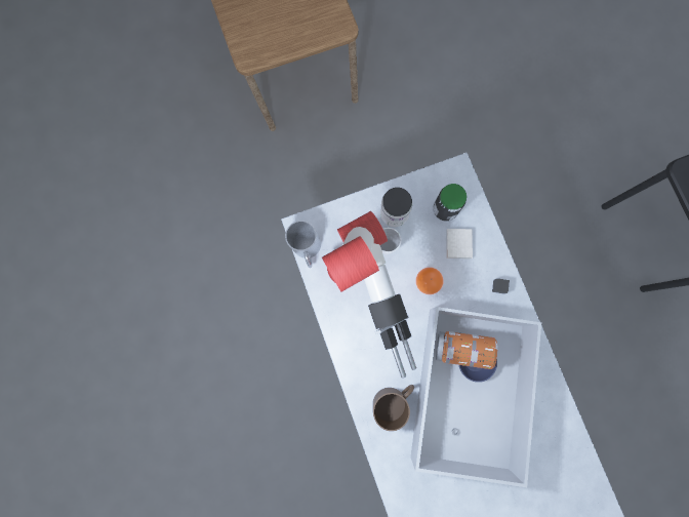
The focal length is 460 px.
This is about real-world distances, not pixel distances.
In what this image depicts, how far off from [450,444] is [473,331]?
294 mm

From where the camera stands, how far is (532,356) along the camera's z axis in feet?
3.558

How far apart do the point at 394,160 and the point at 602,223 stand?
36.72 inches

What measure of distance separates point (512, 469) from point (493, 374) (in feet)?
0.758

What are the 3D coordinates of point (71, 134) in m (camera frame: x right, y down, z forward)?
(-1.153, -0.524, 2.055)

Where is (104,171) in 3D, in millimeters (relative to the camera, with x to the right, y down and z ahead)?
(-1002, -363, 2021)

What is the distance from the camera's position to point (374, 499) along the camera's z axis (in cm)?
174.7

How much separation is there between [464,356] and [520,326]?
0.218 metres

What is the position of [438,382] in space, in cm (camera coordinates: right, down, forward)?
(24.9, 32.5, 118.0)

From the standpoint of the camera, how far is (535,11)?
2.048 metres

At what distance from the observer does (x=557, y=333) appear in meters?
1.808

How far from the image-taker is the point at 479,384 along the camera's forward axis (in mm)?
1173

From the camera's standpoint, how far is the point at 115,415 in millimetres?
1852

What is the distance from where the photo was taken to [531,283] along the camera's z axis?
6.059ft

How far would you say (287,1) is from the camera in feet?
5.237

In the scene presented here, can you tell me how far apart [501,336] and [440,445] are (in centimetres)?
32.3

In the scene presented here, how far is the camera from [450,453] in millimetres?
1149

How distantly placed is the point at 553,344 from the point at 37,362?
205.4 centimetres
